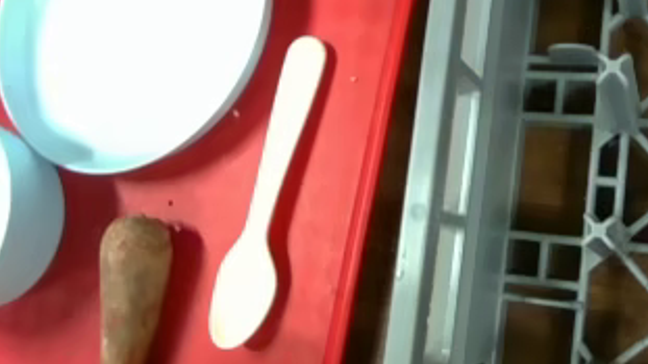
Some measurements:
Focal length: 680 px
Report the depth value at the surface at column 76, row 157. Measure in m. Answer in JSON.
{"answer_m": 0.404}

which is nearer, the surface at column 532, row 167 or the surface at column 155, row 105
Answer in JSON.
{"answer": "surface at column 532, row 167"}

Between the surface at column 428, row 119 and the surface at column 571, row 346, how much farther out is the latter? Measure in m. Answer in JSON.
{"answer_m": 0.054}

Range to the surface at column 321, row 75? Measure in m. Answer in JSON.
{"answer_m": 0.349}

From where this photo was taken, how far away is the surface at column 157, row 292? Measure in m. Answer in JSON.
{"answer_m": 0.360}

